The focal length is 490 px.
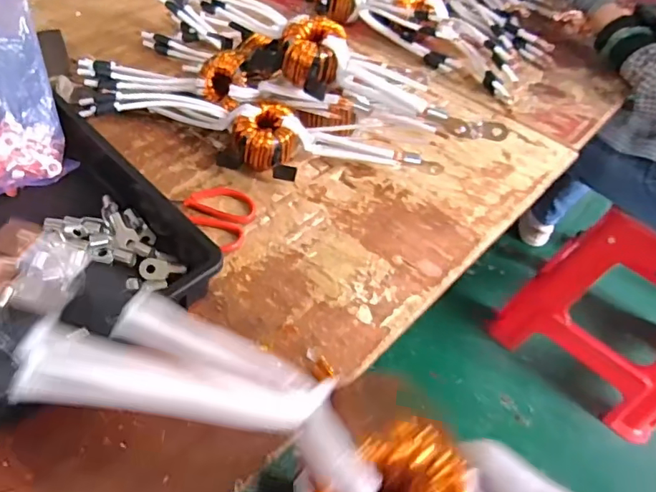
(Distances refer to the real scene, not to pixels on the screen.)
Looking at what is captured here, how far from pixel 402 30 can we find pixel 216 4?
0.35 m

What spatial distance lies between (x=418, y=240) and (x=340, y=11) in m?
0.53

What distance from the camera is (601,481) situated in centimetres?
126.8

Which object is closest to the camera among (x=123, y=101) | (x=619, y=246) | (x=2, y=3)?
(x=2, y=3)

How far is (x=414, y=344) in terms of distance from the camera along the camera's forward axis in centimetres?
131.1

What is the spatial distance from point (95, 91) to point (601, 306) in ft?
5.11

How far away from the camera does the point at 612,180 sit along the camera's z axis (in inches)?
42.43

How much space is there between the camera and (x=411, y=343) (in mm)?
1309

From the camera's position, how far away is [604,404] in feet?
4.26

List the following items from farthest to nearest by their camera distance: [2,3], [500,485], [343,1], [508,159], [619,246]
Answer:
[619,246], [343,1], [508,159], [2,3], [500,485]

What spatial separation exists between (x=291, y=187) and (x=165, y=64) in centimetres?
35.3

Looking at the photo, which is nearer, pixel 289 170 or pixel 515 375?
pixel 289 170

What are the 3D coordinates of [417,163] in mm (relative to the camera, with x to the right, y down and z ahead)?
(104, -103, 634)

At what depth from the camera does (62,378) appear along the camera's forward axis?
0.23 m

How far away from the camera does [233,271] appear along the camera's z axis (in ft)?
1.73

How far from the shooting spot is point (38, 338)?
223mm

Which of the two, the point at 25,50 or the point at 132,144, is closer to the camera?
the point at 25,50

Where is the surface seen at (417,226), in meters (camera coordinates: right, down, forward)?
(0.100, -0.025, 0.616)

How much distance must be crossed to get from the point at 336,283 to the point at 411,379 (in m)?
0.80

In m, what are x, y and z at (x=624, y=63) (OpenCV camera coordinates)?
(0.472, -0.303, 0.903)

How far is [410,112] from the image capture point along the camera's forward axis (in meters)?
0.59

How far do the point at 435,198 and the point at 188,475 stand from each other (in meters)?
0.43

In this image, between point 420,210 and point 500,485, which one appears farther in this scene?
point 420,210
